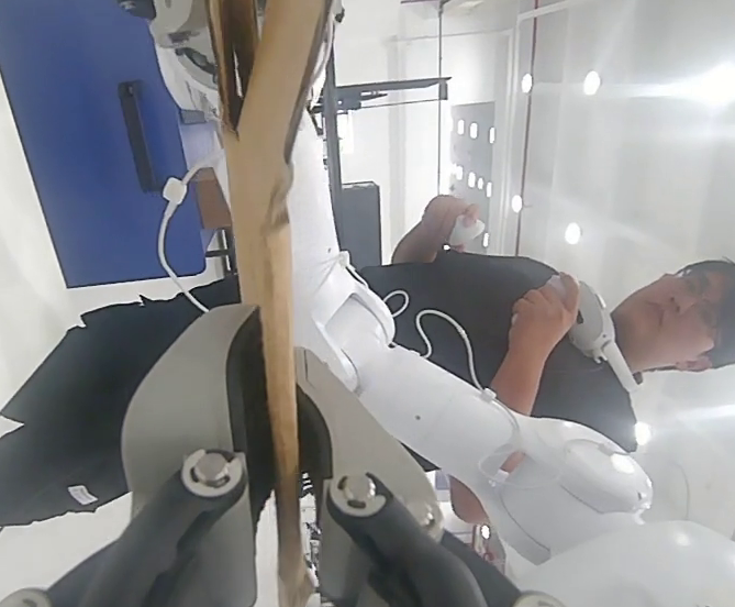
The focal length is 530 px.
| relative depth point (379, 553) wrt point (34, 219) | -48.1cm |
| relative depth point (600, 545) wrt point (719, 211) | -486.0cm |
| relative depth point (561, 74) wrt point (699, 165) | 134.4cm |
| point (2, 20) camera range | 60.1cm |
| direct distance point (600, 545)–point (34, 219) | 63.3cm |
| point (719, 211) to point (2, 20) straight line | 589.2cm |
